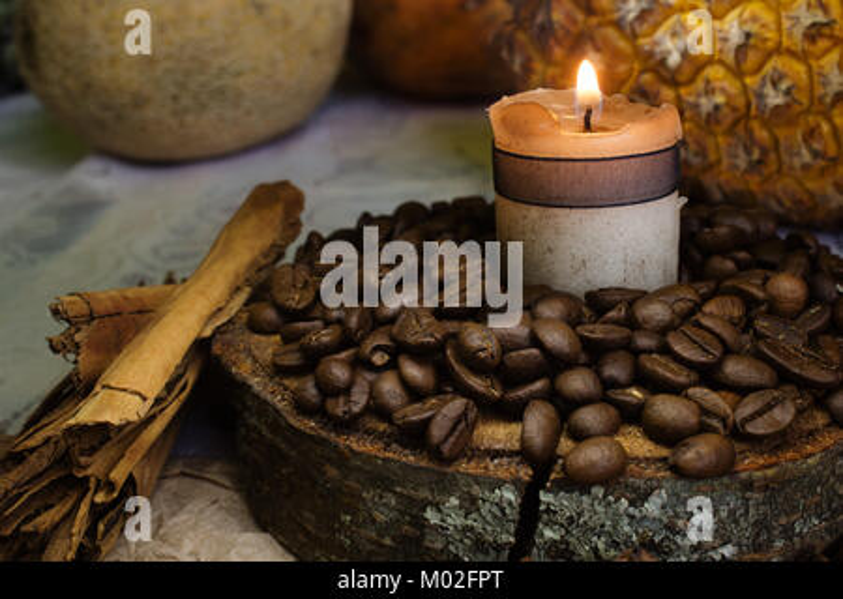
**Question:** How broad is the roasted coffee bean at pixel (703, 455)?
**Answer:** About 9 mm.

**Question:** How broad is the lit candle?
**Answer:** About 46 mm.

**Question:** If you measured the roasted coffee bean at pixel (703, 455) with a tape, what would you get along its longest side?
**Answer:** About 13 mm.

**Question:** Give the depth of the lit candle relative to the camera.
**Answer:** About 313 mm.

**Question:** How far does the roasted coffee bean at pixel (703, 455) lie from the point of view of this shot?
**Answer:** About 279 mm.

